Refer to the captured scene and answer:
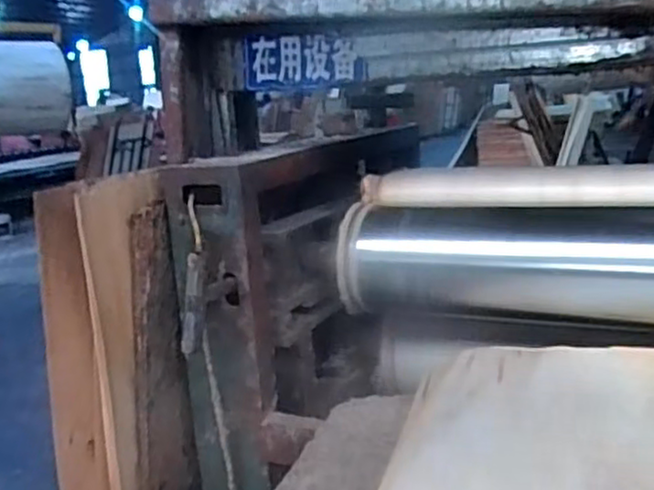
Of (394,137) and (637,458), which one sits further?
(394,137)

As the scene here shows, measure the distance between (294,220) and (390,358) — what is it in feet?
1.189

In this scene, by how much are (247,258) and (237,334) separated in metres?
0.139

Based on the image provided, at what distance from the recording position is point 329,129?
5.611 feet

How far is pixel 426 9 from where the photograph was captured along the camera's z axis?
1.018 meters

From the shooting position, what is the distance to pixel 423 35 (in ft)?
3.741

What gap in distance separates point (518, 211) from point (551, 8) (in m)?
0.445

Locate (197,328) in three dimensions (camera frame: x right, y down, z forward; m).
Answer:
(-0.220, 0.142, 1.194)

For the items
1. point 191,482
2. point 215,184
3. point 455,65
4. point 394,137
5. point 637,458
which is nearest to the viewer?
point 637,458

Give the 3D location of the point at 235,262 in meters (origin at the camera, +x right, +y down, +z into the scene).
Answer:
(-0.162, 0.032, 1.247)

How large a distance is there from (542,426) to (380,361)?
64.3cm

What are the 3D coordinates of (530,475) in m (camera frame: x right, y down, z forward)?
(0.235, 0.267, 0.817)

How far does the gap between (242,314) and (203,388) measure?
160 mm

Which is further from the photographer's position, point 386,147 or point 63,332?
point 386,147

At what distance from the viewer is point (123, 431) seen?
4.207 ft

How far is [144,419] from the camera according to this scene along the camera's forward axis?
1306mm

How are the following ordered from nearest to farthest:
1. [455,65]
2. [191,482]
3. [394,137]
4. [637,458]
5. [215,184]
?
[637,458], [455,65], [215,184], [191,482], [394,137]

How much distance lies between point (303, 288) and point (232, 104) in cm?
39.8

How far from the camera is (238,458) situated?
130.7 centimetres

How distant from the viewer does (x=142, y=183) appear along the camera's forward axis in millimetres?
1284

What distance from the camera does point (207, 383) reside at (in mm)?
1280

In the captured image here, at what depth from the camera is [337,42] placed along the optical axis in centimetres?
121.3

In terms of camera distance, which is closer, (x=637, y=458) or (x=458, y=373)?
(x=637, y=458)
